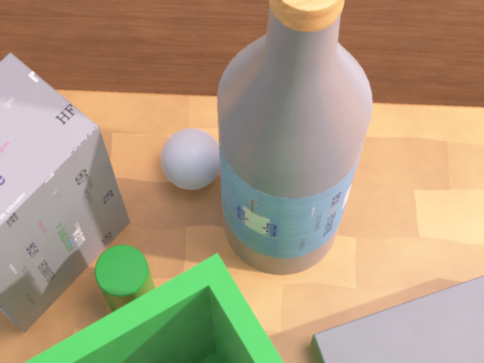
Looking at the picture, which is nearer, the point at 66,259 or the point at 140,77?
the point at 66,259

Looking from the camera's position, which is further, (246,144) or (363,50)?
(363,50)

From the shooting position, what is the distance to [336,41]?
0.436 meters

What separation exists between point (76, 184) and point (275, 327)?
0.568 feet

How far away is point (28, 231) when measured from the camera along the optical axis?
1.794ft

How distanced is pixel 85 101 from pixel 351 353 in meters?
0.249

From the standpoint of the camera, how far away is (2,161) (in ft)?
1.717

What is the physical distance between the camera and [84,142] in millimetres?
529

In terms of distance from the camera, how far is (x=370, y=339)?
626 mm

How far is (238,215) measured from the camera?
592 mm

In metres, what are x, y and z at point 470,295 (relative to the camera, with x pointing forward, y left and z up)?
(0.636, -0.140, -0.069)

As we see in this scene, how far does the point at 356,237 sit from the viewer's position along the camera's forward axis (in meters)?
0.678

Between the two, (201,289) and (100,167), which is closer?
(201,289)

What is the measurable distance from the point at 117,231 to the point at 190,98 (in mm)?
108

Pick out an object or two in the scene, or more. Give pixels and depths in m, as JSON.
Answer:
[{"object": "ball", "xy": [190, 159], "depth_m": 0.655}]

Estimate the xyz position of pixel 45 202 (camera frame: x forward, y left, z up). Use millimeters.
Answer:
(540, 102, -11)

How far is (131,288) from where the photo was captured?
0.599 meters

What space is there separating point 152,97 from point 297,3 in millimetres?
327
